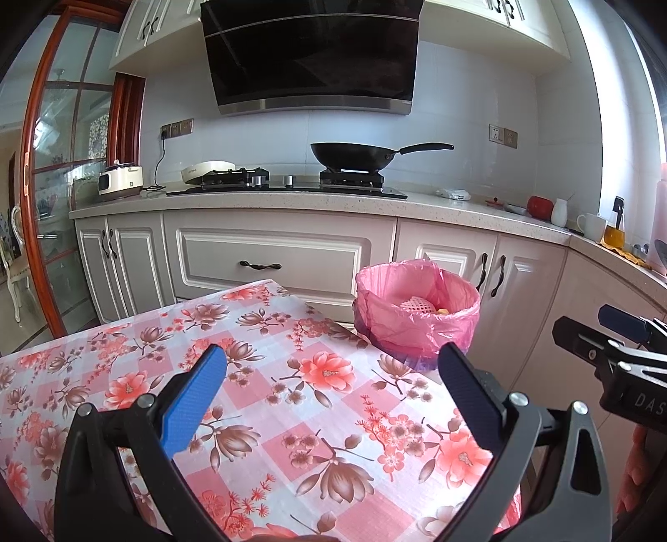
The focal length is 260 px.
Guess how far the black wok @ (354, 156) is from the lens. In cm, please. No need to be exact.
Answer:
76 cm.
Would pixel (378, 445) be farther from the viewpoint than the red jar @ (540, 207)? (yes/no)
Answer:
no
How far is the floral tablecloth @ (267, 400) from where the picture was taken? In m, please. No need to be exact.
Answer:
Maybe 0.28 m.
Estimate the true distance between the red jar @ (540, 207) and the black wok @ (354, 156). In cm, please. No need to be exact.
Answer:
My estimate is 81 cm.
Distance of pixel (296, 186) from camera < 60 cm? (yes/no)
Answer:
no
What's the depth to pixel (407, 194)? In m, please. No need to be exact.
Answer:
Its depth is about 0.93 m.
